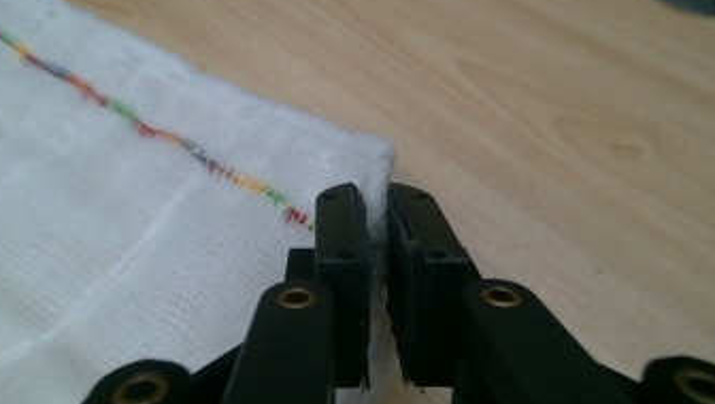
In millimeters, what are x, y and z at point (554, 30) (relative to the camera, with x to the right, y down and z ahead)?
(74, -65, 176)

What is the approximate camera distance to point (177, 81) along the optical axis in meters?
0.159

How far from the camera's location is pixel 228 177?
132mm

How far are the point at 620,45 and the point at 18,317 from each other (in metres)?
0.206

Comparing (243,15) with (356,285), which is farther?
(243,15)

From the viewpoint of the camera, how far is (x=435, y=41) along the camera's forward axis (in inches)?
6.79

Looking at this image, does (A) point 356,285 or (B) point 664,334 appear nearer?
(A) point 356,285

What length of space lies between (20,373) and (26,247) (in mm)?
36

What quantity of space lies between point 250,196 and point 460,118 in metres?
0.076

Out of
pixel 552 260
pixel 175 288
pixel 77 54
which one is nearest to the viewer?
pixel 175 288

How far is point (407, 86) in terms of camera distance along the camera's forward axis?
0.162 metres

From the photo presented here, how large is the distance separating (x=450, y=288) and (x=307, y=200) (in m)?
0.059

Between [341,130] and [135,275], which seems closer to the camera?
[135,275]

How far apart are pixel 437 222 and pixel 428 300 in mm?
17

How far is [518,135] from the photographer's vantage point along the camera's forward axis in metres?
0.154

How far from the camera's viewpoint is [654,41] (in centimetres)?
17.4

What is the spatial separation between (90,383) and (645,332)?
13.5 centimetres

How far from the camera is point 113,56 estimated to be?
0.536 ft

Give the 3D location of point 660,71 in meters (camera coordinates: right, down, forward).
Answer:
(0.108, -0.047, 0.168)

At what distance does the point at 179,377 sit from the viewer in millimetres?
56

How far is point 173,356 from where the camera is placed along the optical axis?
0.096 m

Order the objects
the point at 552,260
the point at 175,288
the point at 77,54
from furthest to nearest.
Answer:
the point at 77,54 → the point at 552,260 → the point at 175,288

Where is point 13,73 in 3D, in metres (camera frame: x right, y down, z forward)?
(-0.124, -0.046, 0.158)
